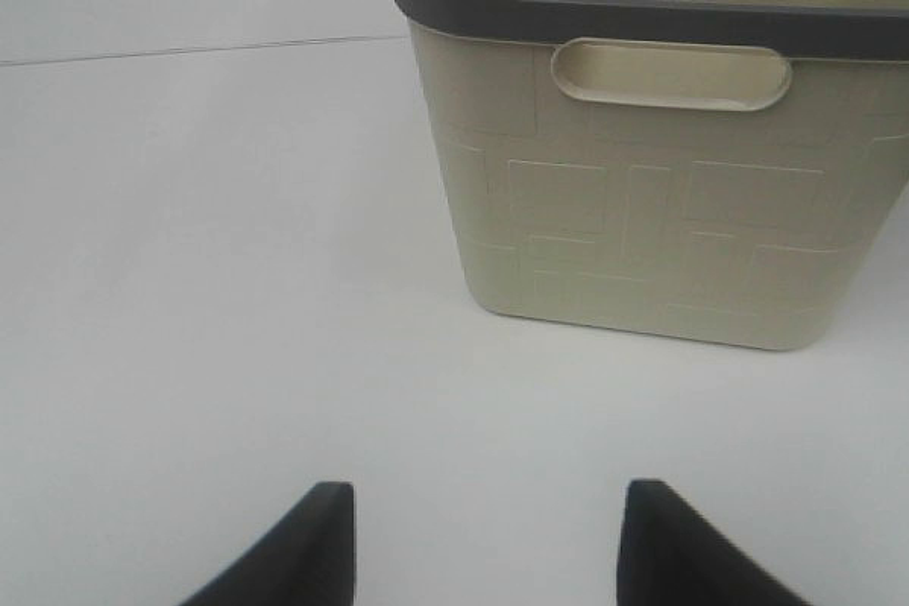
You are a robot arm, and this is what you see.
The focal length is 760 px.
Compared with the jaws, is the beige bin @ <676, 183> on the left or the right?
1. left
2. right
2
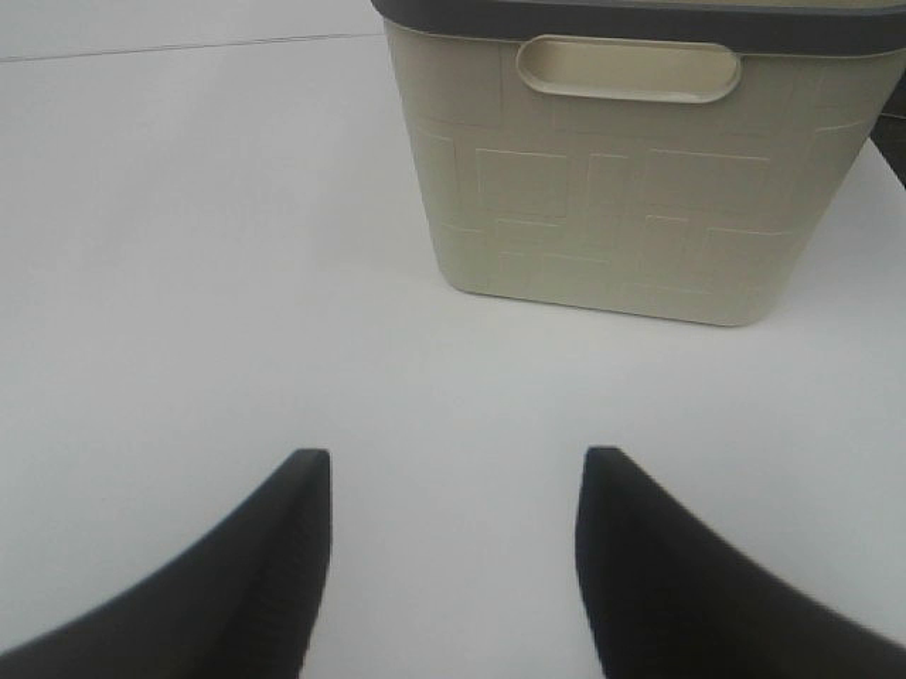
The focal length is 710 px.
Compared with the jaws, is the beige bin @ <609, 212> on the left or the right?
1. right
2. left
1
